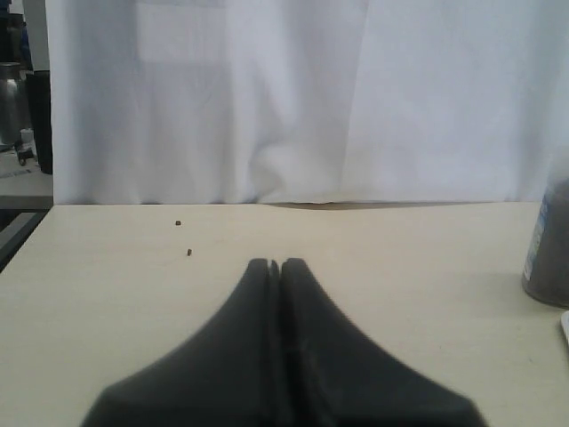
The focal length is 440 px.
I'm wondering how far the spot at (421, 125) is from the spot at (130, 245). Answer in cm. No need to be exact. 43
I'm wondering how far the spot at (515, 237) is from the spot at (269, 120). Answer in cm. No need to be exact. 37
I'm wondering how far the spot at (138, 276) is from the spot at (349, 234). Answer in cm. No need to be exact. 27
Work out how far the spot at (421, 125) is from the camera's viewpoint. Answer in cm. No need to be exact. 63
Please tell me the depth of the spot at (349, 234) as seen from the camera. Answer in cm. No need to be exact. 58
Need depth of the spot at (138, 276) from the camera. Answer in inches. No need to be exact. 18
